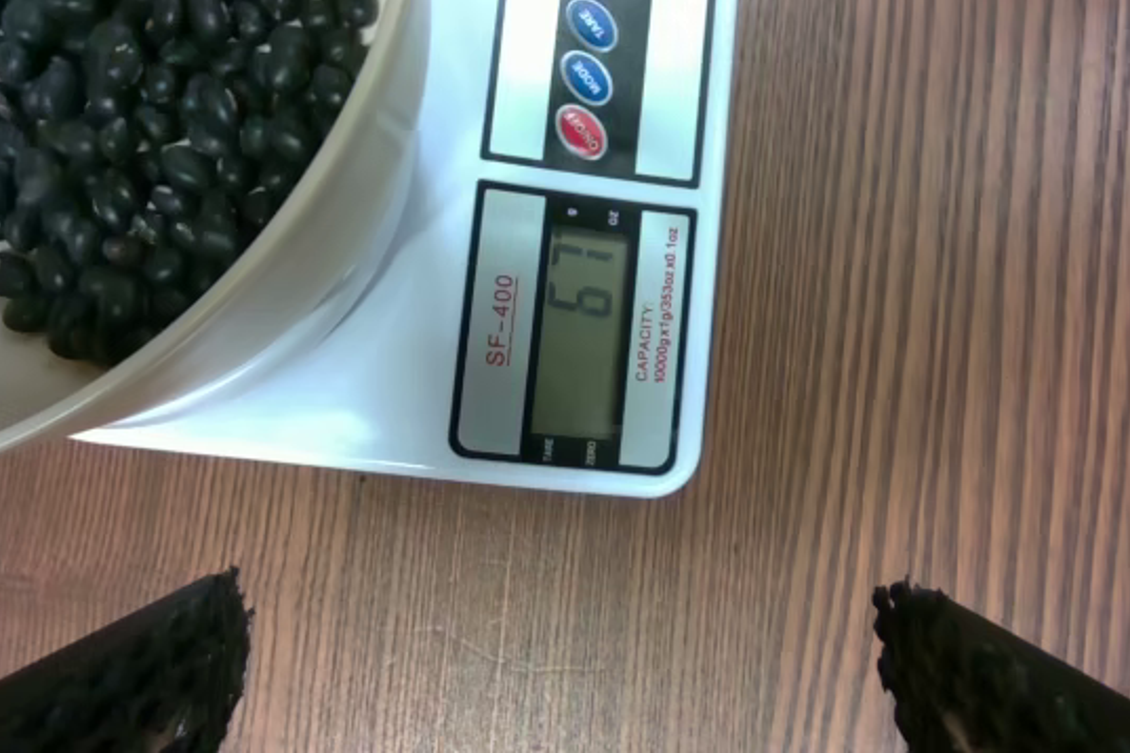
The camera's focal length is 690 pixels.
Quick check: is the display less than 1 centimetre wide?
nope

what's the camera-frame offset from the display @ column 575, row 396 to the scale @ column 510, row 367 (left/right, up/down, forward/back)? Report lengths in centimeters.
left 1.6, up 0.7, back 0.1

